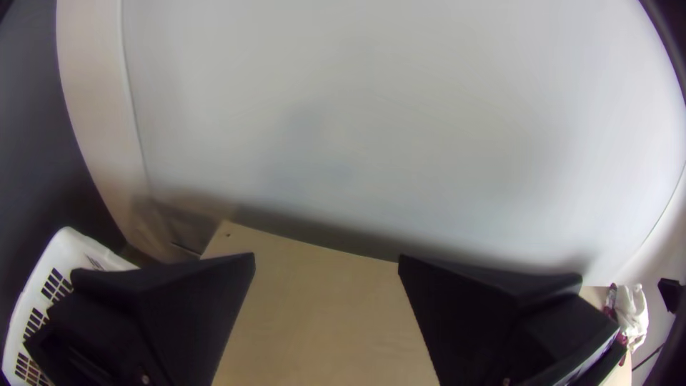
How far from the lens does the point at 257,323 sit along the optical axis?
0.286 meters

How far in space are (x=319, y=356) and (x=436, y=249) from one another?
364 millimetres

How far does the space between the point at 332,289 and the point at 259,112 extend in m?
0.304

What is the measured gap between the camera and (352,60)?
0.996 feet

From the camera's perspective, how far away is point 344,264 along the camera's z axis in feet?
1.226

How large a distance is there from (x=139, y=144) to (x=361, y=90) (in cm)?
57.2

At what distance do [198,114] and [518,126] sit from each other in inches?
22.51

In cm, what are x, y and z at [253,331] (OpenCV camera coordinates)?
(-9.4, 17.3, 27.7)

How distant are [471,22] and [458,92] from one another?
0.362 feet

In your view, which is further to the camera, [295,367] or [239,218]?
[239,218]

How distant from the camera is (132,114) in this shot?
0.448m

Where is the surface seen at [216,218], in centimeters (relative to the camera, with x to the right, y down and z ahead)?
(-28.7, 5.4, 60.1)

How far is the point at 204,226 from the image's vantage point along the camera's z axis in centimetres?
63.8

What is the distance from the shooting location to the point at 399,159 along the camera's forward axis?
15.46 inches

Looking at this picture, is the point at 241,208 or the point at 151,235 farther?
the point at 151,235

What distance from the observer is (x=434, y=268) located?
7.9cm

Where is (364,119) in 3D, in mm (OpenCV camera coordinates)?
(59, -119, 361)

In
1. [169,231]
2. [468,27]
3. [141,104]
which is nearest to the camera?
[468,27]

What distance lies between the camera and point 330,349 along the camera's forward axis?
0.889 ft

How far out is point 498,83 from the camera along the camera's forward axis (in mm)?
267

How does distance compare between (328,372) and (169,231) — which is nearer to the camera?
(328,372)

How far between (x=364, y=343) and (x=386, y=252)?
28.2cm

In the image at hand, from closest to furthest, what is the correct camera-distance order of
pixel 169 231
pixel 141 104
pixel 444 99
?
1. pixel 444 99
2. pixel 141 104
3. pixel 169 231
